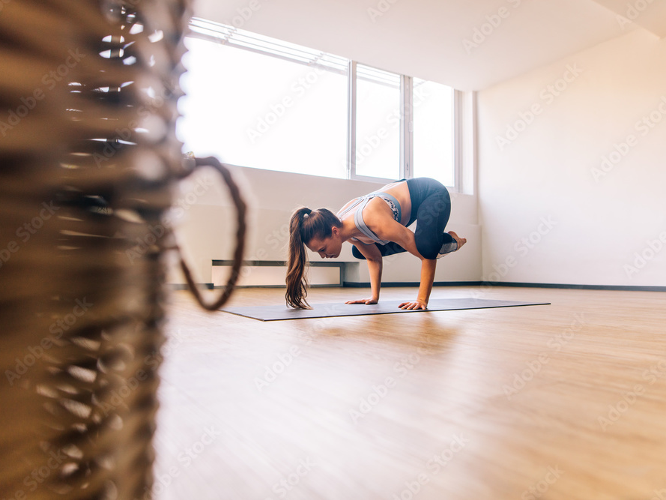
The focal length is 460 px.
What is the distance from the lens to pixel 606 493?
404 millimetres

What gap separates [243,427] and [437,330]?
3.34 feet

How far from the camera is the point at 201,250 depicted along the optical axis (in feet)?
13.0

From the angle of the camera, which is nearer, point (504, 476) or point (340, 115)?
point (504, 476)

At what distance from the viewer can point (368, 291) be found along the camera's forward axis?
13.5 feet

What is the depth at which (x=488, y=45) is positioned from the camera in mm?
4694

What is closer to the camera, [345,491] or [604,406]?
[345,491]

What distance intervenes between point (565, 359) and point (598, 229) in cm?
431

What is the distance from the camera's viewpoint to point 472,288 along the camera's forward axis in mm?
4866

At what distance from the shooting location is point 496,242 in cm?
585

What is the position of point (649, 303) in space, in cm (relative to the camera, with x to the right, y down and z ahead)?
(192, 33, 278)

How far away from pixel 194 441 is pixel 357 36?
453 cm

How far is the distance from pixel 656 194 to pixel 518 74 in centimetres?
215

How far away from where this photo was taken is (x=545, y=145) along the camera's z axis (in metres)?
5.21

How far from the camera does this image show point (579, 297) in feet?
11.1

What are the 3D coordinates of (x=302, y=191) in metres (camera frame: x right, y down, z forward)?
(-0.31, -0.59, 4.65)

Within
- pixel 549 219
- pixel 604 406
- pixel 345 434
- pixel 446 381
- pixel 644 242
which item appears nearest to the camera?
pixel 345 434

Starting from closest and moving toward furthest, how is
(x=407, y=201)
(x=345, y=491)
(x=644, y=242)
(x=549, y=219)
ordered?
(x=345, y=491), (x=407, y=201), (x=644, y=242), (x=549, y=219)

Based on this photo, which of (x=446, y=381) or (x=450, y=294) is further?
(x=450, y=294)

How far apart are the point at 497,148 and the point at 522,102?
611mm

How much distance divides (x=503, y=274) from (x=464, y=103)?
91.5 inches

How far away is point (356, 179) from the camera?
511 cm

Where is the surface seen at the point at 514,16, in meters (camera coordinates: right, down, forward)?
(1.62, -2.09, 4.12)
